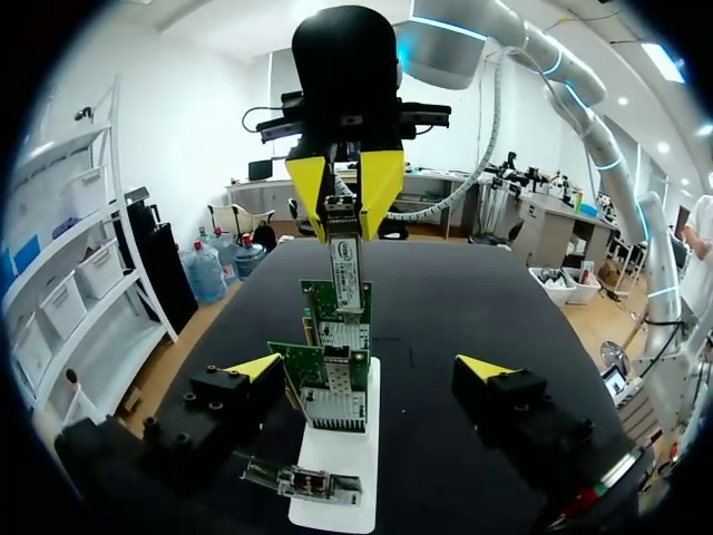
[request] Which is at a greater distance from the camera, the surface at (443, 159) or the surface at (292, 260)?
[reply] The surface at (443, 159)
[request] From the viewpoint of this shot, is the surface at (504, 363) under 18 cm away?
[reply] Nope
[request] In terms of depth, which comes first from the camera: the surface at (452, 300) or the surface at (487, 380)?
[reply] The surface at (487, 380)
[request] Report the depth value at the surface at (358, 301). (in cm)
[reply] Approximately 14.1 cm
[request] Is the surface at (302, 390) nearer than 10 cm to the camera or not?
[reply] Nope
